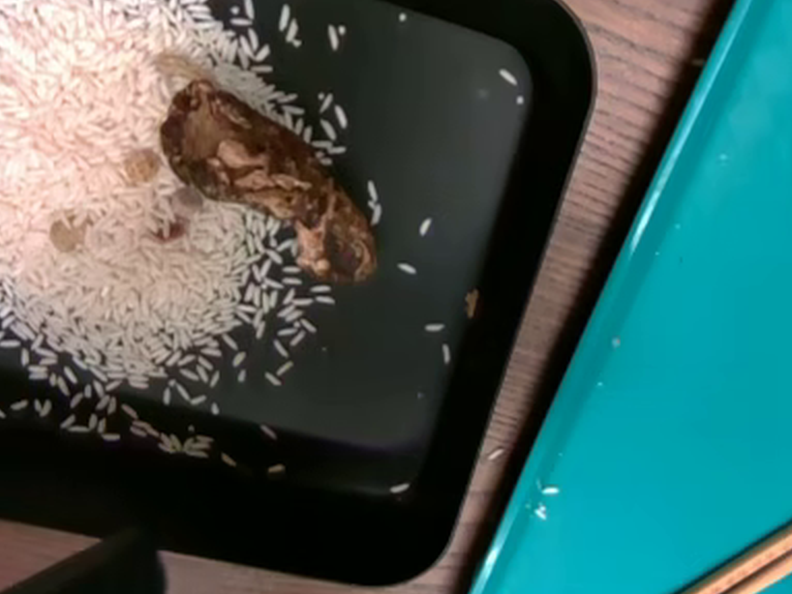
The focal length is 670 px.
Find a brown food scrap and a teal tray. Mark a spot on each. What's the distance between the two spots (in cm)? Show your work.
Brown food scrap: at (238, 158), depth ~ 18.7 cm
Teal tray: at (757, 379), depth ~ 25.1 cm
Difference across the image ~ 18.3 cm
Depth difference = 25.1 - 18.7 = 6.4 cm
Distance = sqrt(difference across the image**2 + depth difference**2) = sqrt(18.3**2 + 6.4**2) = 19.4 cm
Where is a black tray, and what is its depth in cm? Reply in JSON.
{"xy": [375, 417], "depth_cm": 24.2}
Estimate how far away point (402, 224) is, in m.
0.221
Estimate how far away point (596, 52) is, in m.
0.213
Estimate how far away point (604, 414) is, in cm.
24.9
